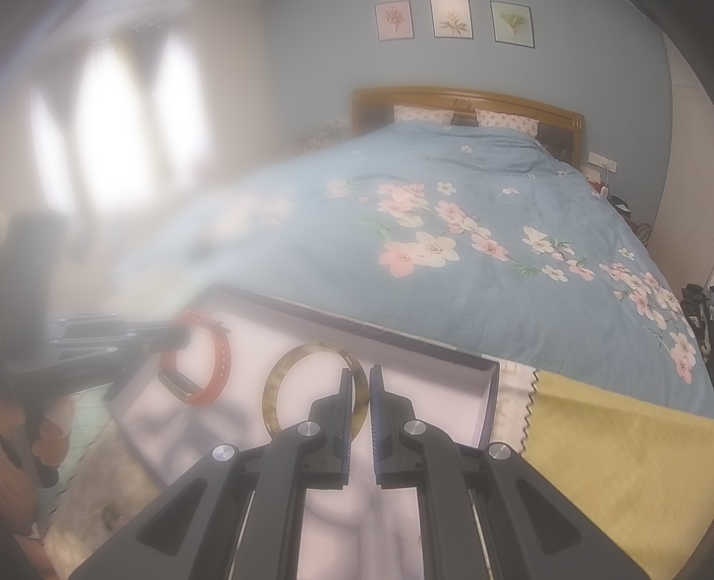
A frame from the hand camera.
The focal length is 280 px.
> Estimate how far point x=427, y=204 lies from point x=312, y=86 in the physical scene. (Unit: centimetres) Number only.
226.0
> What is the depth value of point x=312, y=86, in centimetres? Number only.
187.0
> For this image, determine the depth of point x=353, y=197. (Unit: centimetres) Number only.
59.7
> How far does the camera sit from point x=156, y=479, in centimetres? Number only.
14.2
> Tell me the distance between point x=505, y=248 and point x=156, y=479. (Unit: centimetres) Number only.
64.3
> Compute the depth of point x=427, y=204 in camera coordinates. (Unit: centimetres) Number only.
61.2
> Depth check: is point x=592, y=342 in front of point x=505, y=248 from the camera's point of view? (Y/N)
Y.
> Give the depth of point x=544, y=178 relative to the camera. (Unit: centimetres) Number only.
96.4
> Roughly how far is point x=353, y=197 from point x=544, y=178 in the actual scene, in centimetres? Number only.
102.6
